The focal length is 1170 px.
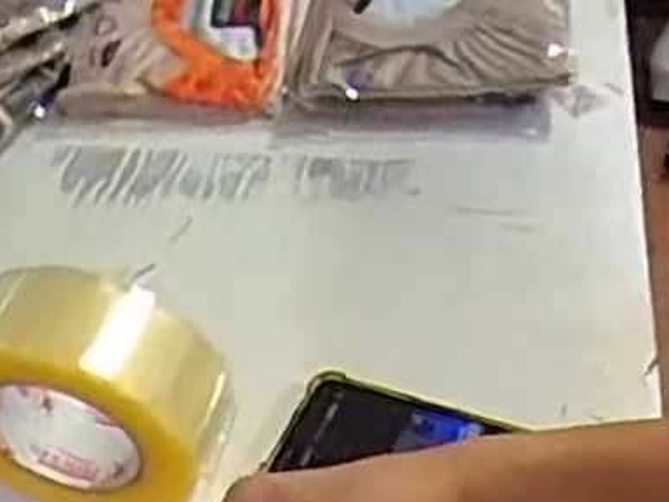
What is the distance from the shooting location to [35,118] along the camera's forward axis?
806mm

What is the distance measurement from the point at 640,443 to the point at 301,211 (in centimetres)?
33.2

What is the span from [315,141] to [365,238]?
0.090 metres

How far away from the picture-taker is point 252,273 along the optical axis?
693 mm

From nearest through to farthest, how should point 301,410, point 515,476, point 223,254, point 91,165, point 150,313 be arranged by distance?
1. point 515,476
2. point 150,313
3. point 301,410
4. point 223,254
5. point 91,165

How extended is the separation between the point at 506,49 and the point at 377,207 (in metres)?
0.138

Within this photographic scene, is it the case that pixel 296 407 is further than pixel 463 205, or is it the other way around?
pixel 463 205

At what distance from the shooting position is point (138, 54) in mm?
826

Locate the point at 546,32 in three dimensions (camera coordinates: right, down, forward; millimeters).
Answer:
(141, -145, 758)

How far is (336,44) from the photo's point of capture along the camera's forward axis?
2.510 feet

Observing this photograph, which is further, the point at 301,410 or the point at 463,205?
the point at 463,205

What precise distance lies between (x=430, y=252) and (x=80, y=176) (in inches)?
9.82

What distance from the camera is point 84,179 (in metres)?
0.779

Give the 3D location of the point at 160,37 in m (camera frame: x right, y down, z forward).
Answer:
(-0.124, -0.153, 0.832)

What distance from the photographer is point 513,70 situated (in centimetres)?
74.9

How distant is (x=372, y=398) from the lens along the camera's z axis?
606 millimetres

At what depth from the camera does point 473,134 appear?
746 mm

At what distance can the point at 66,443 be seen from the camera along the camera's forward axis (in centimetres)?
57.8

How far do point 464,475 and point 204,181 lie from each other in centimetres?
37.9

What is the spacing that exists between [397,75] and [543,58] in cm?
9.7

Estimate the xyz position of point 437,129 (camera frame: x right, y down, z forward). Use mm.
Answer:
(66, -79, 745)

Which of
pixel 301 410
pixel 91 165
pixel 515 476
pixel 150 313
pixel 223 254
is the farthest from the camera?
pixel 91 165
